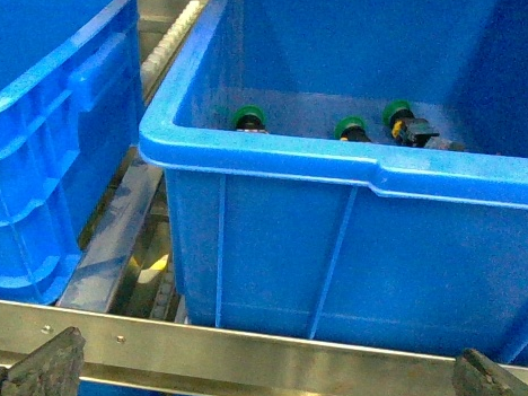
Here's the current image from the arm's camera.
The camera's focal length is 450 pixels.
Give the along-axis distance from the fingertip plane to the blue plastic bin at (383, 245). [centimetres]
13.9
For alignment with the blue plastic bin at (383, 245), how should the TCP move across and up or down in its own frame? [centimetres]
right: 7.7 and down: 5.1
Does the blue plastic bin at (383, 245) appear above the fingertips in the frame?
yes
